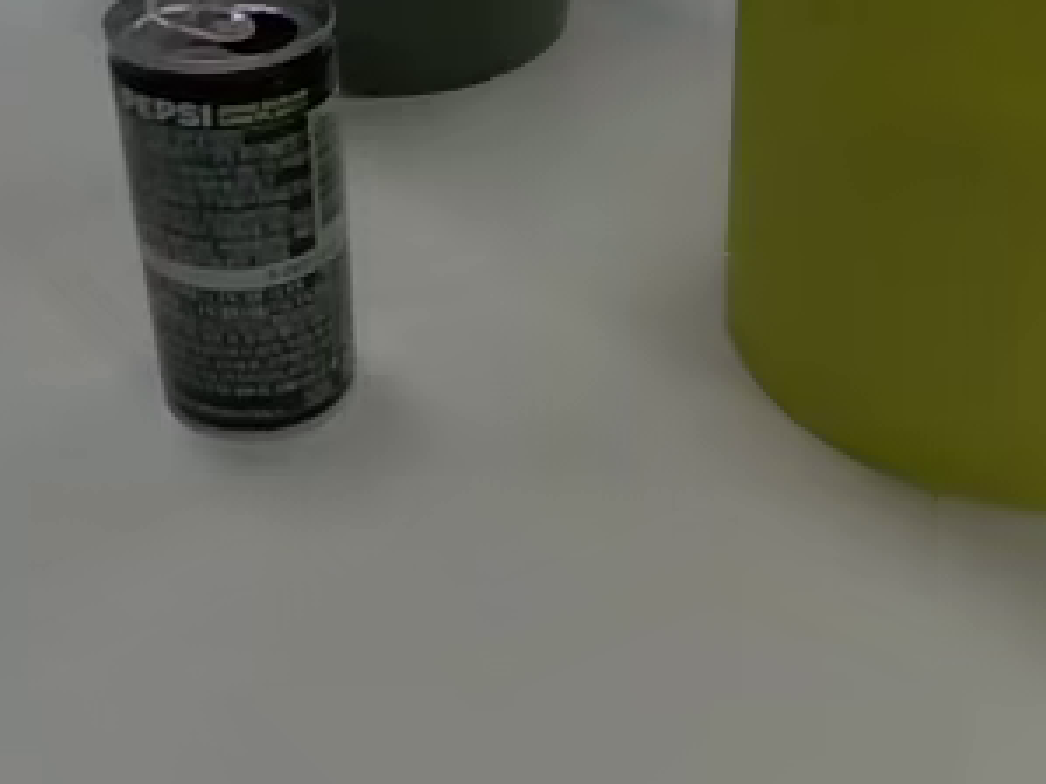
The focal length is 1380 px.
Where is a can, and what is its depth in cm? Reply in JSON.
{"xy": [225, 113], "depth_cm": 29.6}
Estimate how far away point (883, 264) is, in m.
0.31
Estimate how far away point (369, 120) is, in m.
0.49
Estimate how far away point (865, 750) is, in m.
0.28
